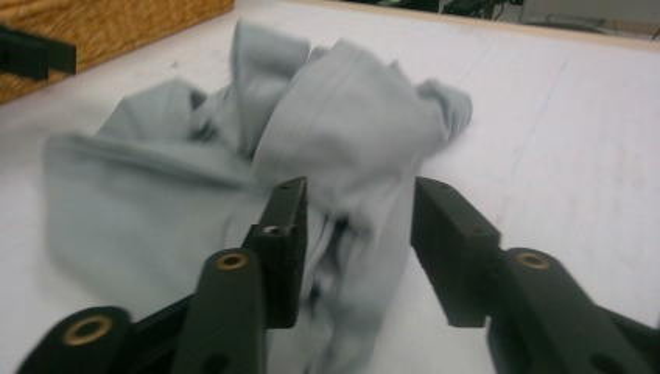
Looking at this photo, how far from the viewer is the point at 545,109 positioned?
26.3cm

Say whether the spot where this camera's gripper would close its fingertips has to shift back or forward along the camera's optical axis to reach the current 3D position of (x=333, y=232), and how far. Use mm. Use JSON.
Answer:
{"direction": "forward", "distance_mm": 69}

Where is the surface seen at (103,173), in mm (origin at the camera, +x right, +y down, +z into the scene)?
(-164, -9, 244)

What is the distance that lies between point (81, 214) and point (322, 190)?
16.0 centimetres

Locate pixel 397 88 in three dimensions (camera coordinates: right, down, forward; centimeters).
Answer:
(4.4, -6.4, 21.9)

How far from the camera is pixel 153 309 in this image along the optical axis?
16.5cm

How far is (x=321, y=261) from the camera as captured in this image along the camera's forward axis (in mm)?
171

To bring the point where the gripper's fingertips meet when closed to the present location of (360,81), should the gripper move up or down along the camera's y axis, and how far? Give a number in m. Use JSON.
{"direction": "up", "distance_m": 0.072}

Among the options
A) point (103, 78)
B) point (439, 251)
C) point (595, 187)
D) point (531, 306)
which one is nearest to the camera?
point (531, 306)

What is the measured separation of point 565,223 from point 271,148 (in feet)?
0.552

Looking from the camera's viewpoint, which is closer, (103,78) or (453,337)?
(453,337)

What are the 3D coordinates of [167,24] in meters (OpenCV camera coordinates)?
(-0.219, -0.219, 0.454)

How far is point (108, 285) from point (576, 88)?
368 millimetres

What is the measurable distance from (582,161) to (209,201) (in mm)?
242

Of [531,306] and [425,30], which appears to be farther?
[425,30]

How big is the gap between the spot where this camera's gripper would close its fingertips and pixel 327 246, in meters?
0.069

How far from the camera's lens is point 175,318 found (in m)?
0.064

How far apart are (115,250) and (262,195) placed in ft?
0.291

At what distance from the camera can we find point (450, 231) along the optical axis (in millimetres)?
80

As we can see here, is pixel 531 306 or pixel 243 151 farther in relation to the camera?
pixel 243 151

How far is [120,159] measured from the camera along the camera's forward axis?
250 mm

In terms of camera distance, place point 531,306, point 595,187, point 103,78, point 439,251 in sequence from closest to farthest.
point 531,306
point 439,251
point 595,187
point 103,78

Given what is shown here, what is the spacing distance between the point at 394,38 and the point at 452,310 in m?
0.378

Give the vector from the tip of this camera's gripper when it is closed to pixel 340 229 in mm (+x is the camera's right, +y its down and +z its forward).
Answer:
(-3, 17, 71)

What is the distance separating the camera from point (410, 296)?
0.161m

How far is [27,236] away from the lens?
0.692 ft

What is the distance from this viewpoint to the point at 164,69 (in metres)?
0.386
